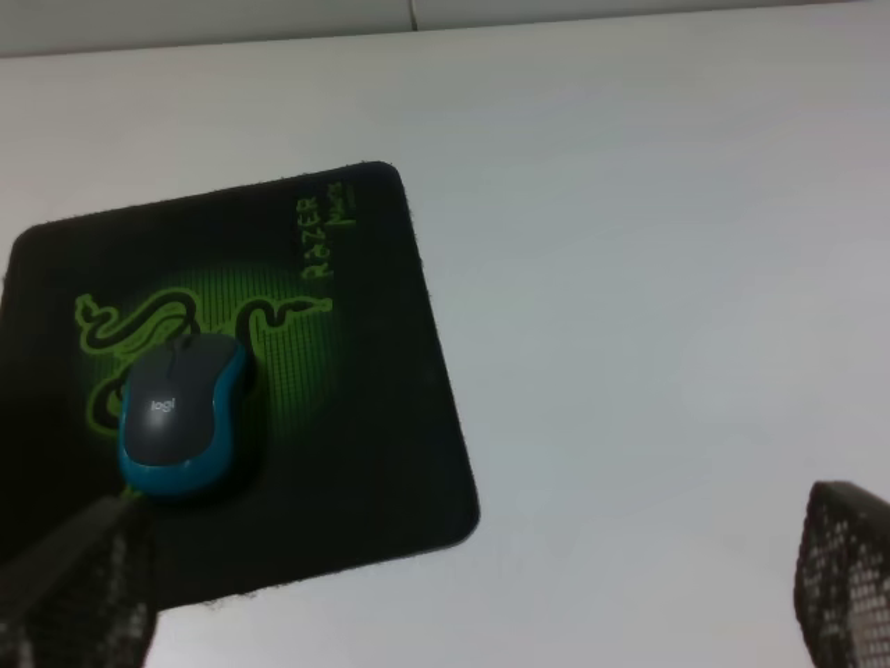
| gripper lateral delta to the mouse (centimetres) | 12.7 to the left |
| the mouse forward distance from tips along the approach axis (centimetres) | 26.5 |
